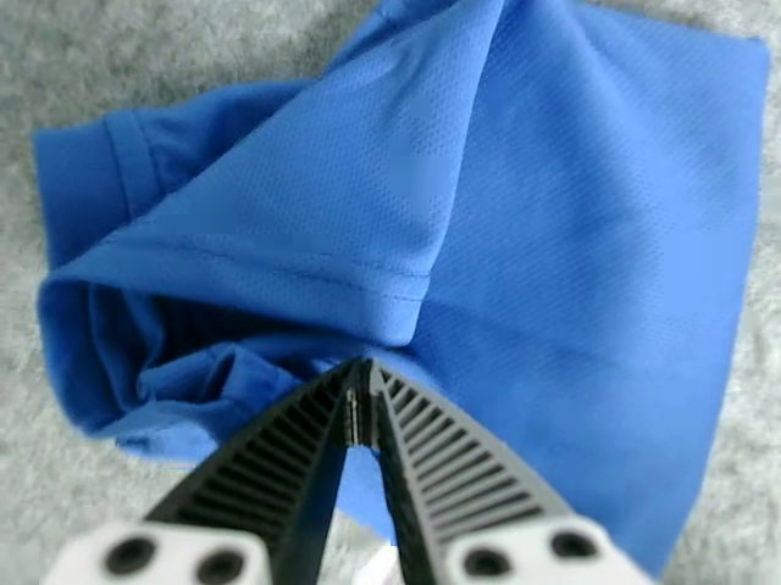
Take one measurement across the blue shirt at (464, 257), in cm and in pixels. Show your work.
True span ≈ 19.4 cm
Edge pixels: (38, 170), (738, 314)
Span in the image = √((738 - 38)² + (314 - 170)²) = 715 px
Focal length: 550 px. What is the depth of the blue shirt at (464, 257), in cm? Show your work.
Distance = focal length · true span / span in the image = 550 · 19.4 / 715 = 14.9 cm
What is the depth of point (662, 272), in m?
0.151
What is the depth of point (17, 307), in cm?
15.8
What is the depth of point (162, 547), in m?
0.071
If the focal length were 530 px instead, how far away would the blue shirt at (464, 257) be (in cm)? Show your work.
Distance = focal length · true span / span in the image = 530 · 19.4 / 715 = 14.4 cm
